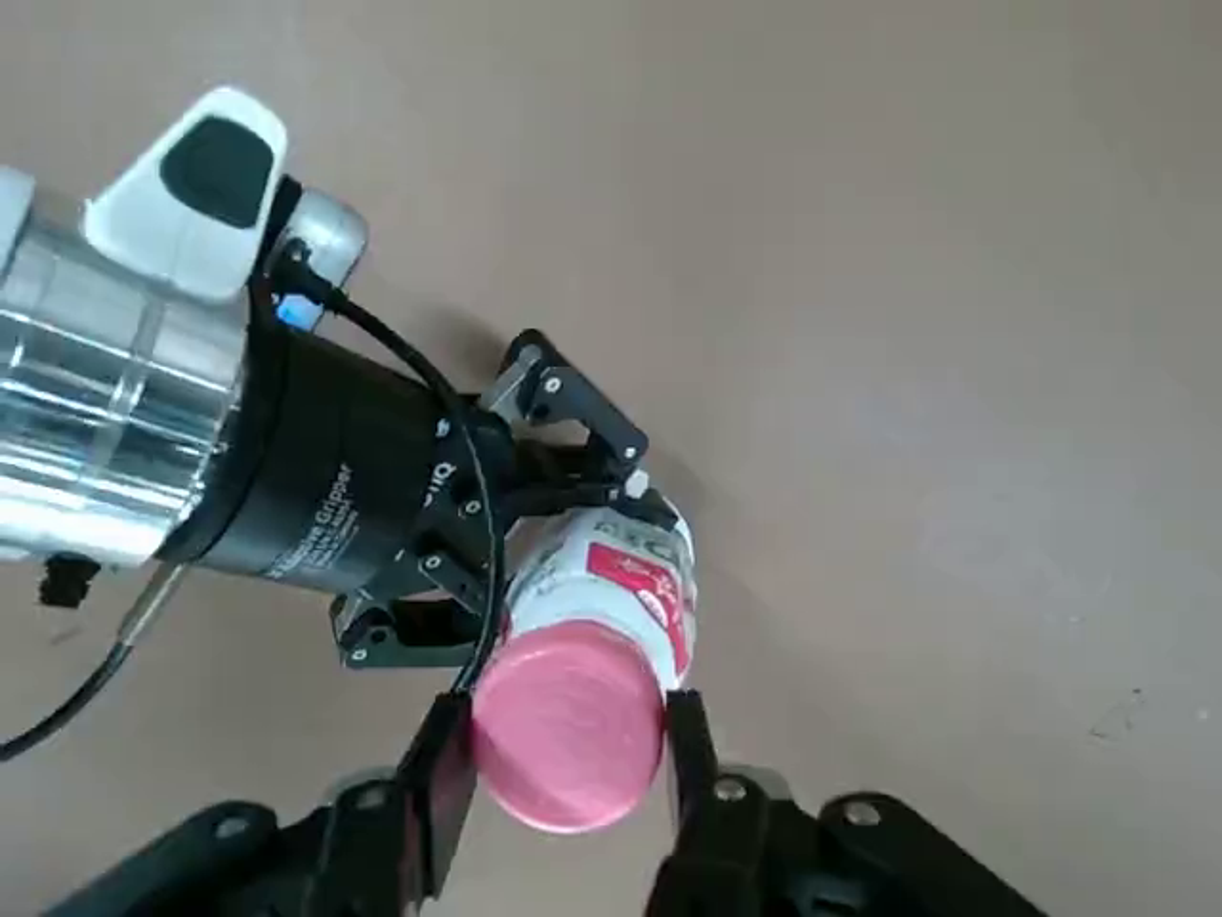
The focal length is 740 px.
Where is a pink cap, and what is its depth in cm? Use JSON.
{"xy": [566, 696], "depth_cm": 14.9}
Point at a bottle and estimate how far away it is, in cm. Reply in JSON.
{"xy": [596, 648], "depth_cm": 15.1}
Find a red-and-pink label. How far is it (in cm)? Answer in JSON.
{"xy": [613, 564], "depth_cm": 22.0}
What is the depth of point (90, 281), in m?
0.156
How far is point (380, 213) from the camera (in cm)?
35.8
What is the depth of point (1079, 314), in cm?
34.6
